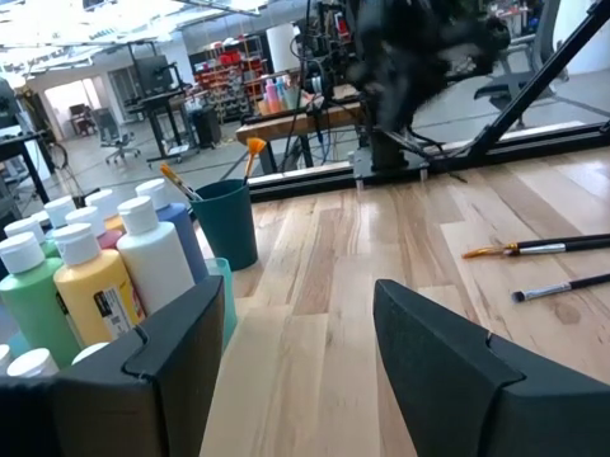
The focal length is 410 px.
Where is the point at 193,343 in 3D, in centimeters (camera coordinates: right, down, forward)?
(-2.0, 2.1, 7.2)

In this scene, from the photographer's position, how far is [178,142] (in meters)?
4.282

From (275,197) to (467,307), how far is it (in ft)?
1.333

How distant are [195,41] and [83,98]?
1.308 meters

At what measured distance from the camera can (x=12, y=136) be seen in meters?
2.865

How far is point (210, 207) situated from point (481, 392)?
42.5 cm

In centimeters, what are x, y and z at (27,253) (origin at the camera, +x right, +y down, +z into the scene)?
(-19.4, 1.7, 26.9)

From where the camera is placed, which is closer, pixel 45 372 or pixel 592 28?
pixel 45 372

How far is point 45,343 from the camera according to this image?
0.916 feet

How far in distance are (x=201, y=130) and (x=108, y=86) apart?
107.1cm

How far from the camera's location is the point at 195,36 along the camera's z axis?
4249mm

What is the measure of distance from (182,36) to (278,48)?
307.5cm

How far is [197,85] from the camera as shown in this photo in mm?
4341

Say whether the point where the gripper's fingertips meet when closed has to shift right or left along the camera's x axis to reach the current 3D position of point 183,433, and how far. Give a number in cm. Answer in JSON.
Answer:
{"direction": "left", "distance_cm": 2.1}

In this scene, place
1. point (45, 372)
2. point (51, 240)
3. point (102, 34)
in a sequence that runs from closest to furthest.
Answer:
point (45, 372)
point (51, 240)
point (102, 34)

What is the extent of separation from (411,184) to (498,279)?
0.856 feet

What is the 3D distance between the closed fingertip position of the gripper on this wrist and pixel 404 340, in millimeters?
30

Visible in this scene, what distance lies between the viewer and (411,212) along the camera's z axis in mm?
524

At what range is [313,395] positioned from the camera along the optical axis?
290 mm

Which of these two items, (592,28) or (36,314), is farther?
(592,28)

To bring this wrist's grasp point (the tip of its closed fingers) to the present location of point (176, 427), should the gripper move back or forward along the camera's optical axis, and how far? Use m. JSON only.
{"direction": "back", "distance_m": 0.046}

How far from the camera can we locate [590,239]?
387 millimetres

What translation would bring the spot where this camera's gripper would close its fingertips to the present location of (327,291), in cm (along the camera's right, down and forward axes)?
(2.1, 4.1, 29.4)

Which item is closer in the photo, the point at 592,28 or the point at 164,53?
the point at 592,28

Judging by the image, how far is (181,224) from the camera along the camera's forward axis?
1.104 feet

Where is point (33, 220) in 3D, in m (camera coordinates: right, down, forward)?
(-0.211, -0.007, 0.300)

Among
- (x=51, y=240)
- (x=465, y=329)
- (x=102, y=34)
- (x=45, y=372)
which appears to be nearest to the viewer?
(x=465, y=329)
